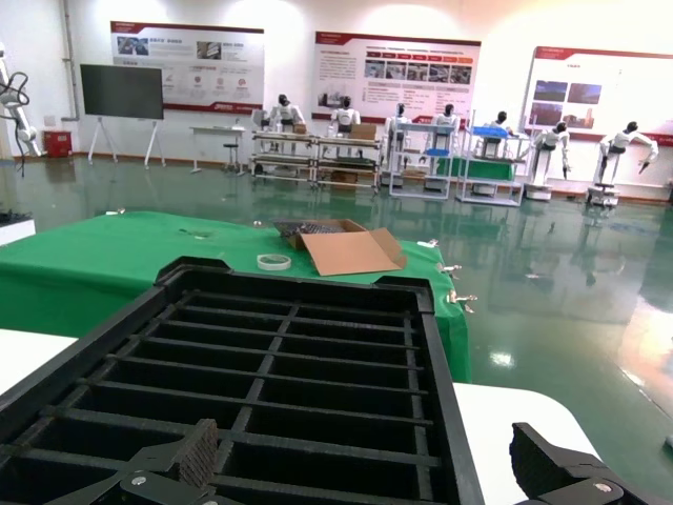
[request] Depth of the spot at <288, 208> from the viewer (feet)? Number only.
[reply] 15.5
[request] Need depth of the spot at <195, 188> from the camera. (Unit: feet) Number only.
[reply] 17.6
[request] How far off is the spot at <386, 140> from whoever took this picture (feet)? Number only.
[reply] 19.8
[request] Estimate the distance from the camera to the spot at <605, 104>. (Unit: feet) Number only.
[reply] 18.9
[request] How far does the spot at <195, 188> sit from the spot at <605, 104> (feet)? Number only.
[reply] 19.0
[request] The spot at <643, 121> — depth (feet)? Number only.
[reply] 18.9
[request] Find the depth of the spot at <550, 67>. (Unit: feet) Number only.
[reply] 18.9
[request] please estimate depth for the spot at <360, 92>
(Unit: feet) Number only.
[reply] 20.5
